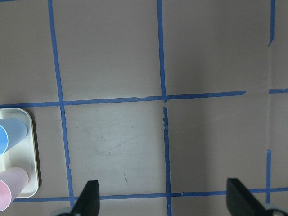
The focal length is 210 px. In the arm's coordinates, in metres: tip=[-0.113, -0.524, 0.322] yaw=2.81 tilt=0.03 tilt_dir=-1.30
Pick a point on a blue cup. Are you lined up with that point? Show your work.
Blue cup: pixel (11, 135)
Spot straight below the gripper: (154, 120)
Error right in the image ≈ -0.294 m
Error up in the image ≈ -0.015 m
Image right, in the arm's axes = (cos(yaw), sin(yaw)) = (cos(2.81), sin(2.81)) = (-0.946, 0.326)
Image up, in the arm's axes = (-sin(yaw), cos(yaw)) = (-0.326, -0.946)
Move = error right · image right + error up · image up = -0.294 · (-0.946, 0.326) + (-0.015) · (-0.326, -0.946) = (0.283, -0.082) m
Goal = tip + move = (-0.113, -0.524) + (0.283, -0.082) = (0.170, -0.606) m
Length of the move = √(0.283² + (-0.082)²) = 0.295 m
Lined up (within 0.02 m)? 0.295 ≥ 0.02, so no
